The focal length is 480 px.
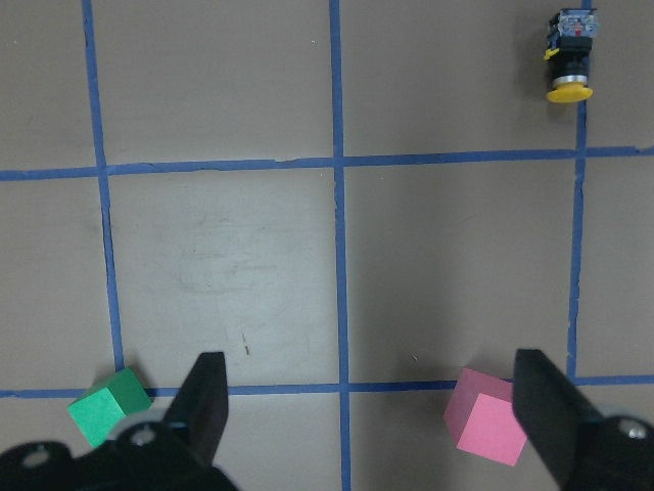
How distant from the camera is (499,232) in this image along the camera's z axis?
0.48 m

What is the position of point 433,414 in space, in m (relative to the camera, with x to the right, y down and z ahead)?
(0.105, 0.181, 0.507)

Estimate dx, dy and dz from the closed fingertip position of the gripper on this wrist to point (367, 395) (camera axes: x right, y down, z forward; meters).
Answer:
(0.023, 0.121, 0.346)

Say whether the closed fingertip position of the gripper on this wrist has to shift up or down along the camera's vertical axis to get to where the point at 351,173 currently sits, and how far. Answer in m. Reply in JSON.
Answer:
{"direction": "up", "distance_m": 0.108}

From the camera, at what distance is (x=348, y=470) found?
1.698 feet

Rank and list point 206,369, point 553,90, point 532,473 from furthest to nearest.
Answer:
point 532,473, point 553,90, point 206,369

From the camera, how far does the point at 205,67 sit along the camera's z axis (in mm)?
461

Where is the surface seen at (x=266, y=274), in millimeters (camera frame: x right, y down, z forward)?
(-71, 32, 489)

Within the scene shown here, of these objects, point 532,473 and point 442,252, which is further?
point 532,473

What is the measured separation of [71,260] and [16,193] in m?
0.09

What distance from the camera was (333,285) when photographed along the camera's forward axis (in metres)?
0.49

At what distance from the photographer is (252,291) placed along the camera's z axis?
0.49 m

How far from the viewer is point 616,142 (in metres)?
0.47

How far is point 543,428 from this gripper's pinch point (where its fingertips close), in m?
0.06

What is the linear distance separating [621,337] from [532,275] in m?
0.12

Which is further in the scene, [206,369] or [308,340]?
[308,340]

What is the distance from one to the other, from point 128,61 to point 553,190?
435 mm

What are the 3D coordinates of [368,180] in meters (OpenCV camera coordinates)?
(0.033, -0.063, 0.474)

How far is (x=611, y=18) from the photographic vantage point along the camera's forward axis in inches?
17.85

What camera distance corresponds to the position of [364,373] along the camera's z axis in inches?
19.77

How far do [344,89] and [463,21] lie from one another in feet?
0.42

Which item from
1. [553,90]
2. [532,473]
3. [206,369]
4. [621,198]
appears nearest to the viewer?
[206,369]

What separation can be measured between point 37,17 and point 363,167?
0.34 meters

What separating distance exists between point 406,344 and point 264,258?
0.17 meters

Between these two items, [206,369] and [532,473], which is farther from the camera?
[532,473]

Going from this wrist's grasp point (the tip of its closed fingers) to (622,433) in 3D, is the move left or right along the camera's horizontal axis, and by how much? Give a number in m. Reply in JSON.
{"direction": "right", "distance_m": 0.047}

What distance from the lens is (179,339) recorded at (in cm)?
50.0
